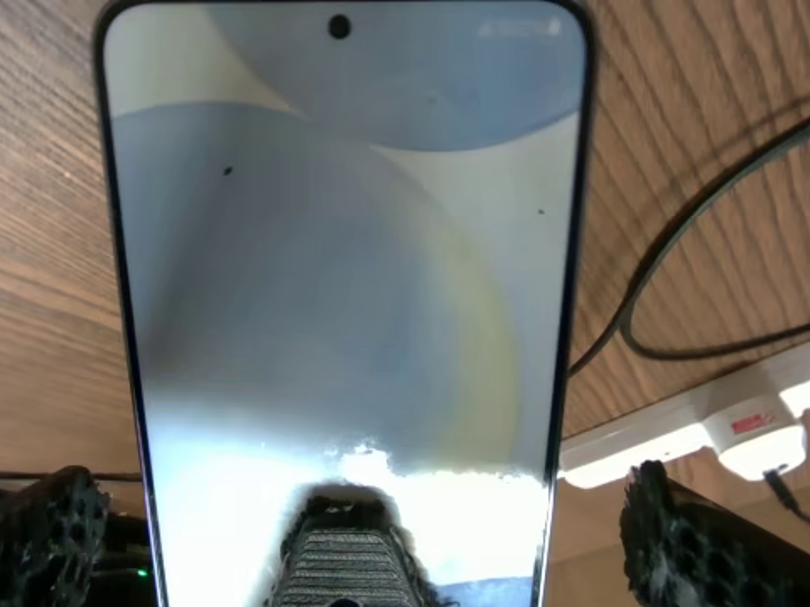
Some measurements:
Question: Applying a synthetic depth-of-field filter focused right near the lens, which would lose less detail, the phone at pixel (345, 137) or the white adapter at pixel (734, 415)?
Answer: the phone

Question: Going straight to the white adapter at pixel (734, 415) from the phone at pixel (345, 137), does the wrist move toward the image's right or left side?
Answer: right

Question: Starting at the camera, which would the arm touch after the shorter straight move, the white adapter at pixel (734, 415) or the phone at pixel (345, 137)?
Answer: the phone

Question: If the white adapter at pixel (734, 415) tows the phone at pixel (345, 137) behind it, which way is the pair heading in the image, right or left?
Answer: right

